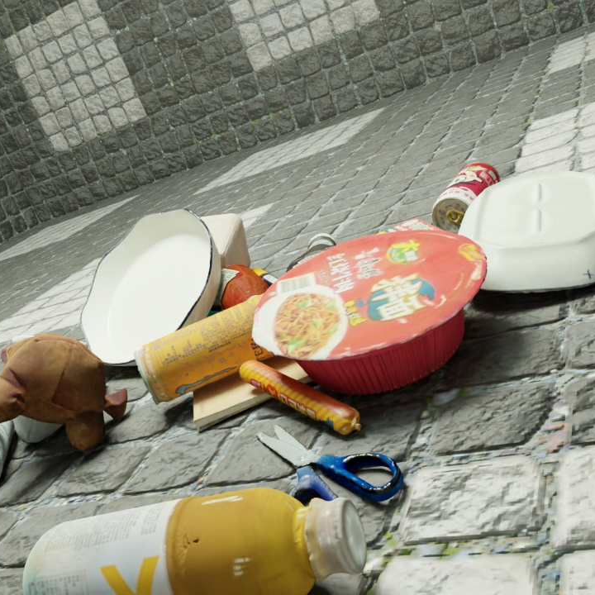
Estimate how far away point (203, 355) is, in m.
0.677
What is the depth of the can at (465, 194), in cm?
90.1
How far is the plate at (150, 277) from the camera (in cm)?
90.4
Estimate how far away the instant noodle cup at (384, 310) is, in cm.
61.9
